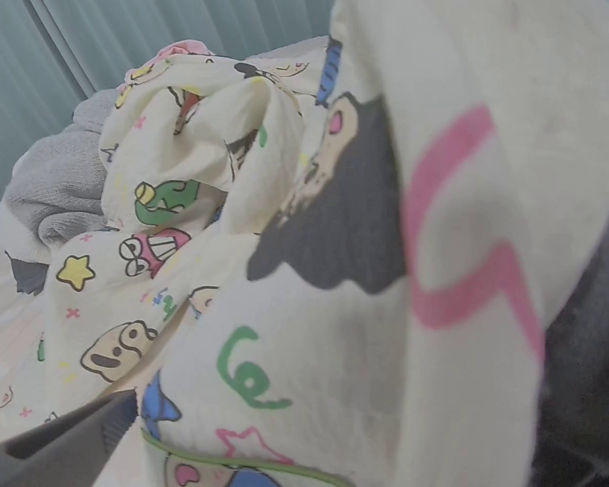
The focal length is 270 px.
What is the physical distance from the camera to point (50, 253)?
164mm

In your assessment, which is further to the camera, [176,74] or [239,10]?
[239,10]

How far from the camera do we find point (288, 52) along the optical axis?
66.3 centimetres

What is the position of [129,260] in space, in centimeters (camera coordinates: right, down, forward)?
(-10.0, 0.9, 13.3)

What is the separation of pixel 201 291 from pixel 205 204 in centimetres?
6.3

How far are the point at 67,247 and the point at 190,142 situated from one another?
0.341 ft

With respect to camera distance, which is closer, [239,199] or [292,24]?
[239,199]

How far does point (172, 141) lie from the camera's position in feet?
0.37

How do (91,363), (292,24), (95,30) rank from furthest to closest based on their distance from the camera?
(292,24)
(95,30)
(91,363)

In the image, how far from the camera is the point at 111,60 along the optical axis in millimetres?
811

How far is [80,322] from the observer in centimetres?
10.6

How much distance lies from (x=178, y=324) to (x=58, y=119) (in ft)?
4.64

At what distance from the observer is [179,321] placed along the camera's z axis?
13.3 cm

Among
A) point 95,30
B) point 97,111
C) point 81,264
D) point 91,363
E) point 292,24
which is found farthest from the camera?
point 292,24

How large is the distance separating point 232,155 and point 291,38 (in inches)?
49.58

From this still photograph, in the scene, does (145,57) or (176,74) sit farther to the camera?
(145,57)

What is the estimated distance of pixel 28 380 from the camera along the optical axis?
0.11 meters

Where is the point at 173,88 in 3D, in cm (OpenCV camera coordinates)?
(-5.9, -7.5, 10.8)

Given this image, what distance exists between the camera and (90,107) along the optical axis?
7.27 inches

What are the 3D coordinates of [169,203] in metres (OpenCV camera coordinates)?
(-0.070, -0.022, 0.128)

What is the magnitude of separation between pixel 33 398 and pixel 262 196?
0.638ft

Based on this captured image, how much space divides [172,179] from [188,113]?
3.3 centimetres

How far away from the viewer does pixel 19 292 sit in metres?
0.18
